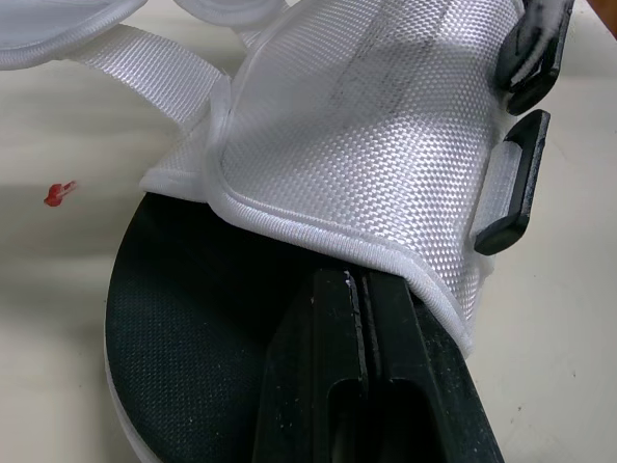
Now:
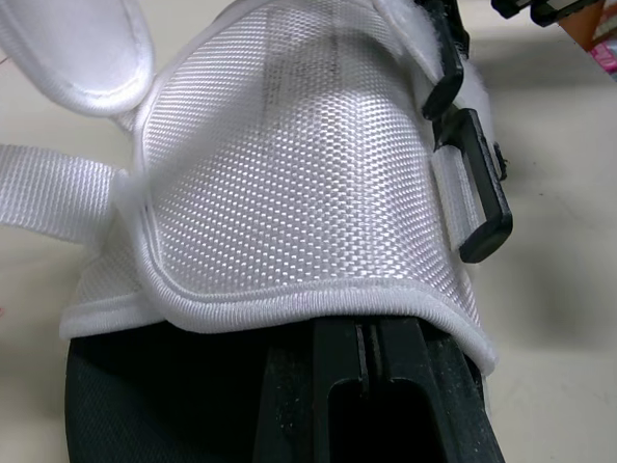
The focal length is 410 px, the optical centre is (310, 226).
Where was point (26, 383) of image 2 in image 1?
[113, 221]
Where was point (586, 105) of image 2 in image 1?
[595, 67]
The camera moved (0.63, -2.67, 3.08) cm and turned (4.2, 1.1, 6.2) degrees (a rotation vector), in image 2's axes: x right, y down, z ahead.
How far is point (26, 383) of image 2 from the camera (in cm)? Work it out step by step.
Match in image 1: (113, 221)
Lens distortion: small
Without the rotation = (113, 221) rotated by (-4.2, -1.1, -6.2) degrees = (105, 273)
Shift in y = 273 - 383 = -110 px
Pixels from centre = 273 - 226 = 47 px
Depth = (focal length × move down - pixels from centre × move ahead) / shift = (410 × (-2.67) - 47 × 3.08) / (-110) = (-1094.7 - 144.76) / (-110) = -1239.46 / (-110) = 11.3 cm
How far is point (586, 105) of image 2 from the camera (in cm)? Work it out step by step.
Match in image 1: (595, 67)
Lens distortion: small
Without the rotation = (595, 67) rotated by (-4.2, -1.1, -6.2) degrees = (560, 74)
Shift in y = 74 - 105 = -31 px
Pixels from centre = 74 - 226 = -152 px
Depth = (focal length × move down - pixels from centre × move ahead) / shift = (410 × (-2.67) - (-152) × 3.08) / (-31) = (-1094.7 - (-468.16)) / (-31) = -626.54 / (-31) = 20.2 cm
